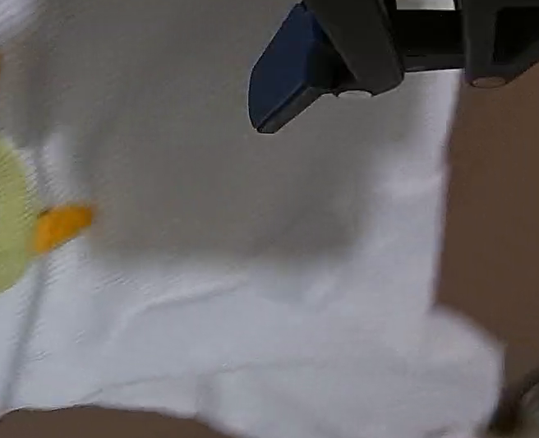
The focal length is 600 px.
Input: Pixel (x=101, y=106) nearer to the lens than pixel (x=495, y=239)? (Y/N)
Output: Y.
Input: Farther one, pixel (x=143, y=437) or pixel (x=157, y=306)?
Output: Pixel (x=143, y=437).
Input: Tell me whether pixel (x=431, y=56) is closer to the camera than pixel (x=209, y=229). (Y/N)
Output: Y.
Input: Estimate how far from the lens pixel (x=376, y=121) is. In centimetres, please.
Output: About 23.2cm.
